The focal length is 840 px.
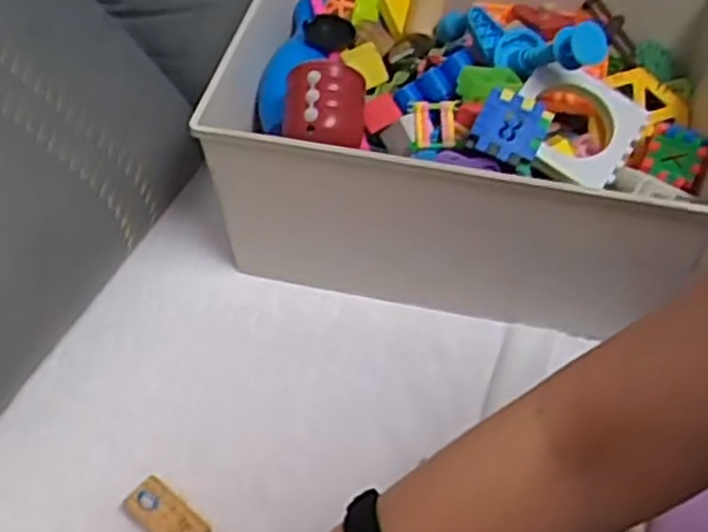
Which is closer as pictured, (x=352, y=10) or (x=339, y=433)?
(x=339, y=433)

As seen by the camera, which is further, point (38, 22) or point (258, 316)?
point (38, 22)

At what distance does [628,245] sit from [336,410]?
24.7 cm

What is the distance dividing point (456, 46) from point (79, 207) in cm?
35.3

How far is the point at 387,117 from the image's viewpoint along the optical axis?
677 mm

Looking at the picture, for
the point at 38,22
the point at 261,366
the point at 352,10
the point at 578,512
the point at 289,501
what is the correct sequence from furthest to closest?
the point at 38,22 > the point at 352,10 > the point at 261,366 > the point at 289,501 > the point at 578,512

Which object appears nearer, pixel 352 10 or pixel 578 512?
pixel 578 512

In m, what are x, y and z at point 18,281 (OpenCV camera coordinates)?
(-0.286, 0.013, 0.705)

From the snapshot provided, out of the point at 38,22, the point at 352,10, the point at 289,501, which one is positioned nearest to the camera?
the point at 289,501

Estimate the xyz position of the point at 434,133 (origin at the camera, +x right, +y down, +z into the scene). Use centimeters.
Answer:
(6.4, -10.5, 66.8)

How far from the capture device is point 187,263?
0.74 meters

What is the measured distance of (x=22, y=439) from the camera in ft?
2.07

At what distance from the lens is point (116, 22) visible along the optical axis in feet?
2.76

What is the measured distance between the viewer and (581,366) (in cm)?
40.4

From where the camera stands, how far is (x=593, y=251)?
62.0cm

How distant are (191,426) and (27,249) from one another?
21.6 centimetres

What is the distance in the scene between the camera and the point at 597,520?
1.304 feet

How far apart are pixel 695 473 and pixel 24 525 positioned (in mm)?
443

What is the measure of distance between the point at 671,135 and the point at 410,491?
0.38m

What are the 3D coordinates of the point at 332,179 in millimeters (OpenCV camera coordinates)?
(-16, -64, 620)

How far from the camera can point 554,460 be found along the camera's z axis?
393mm

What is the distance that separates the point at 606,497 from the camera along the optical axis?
38.9cm

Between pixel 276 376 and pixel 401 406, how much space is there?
0.332ft
